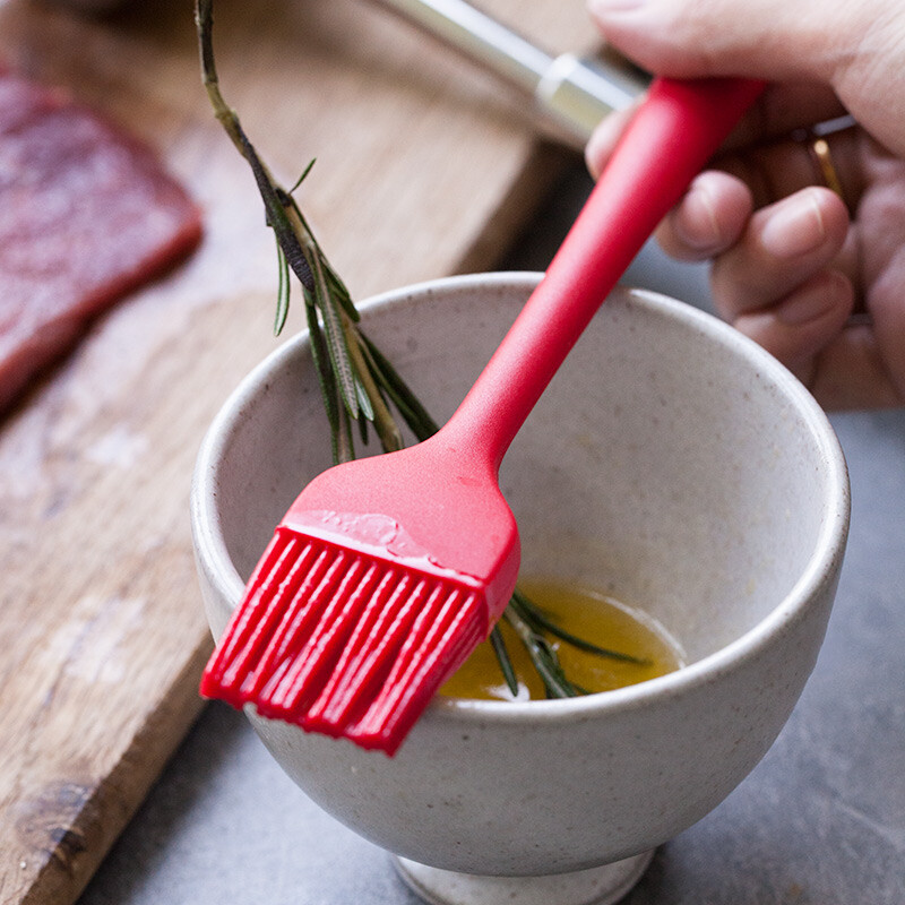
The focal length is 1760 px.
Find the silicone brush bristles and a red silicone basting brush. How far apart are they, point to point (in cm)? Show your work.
Silicone brush bristles: pixel (342, 640), depth ≈ 30.6 cm
Red silicone basting brush: pixel (441, 496), depth ≈ 33.2 cm
Gap in the image plane ≈ 3.0 cm
Depth gap = 33.2 - 30.6 = 2.6 cm
Distance = √(gap in the image plane² + depth gap²) = √(3.0² + 2.6²) = 4.0 cm
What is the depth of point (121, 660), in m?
0.42
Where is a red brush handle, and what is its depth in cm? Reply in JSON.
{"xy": [602, 249], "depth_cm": 37.8}
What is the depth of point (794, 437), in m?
0.35
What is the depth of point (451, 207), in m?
0.53
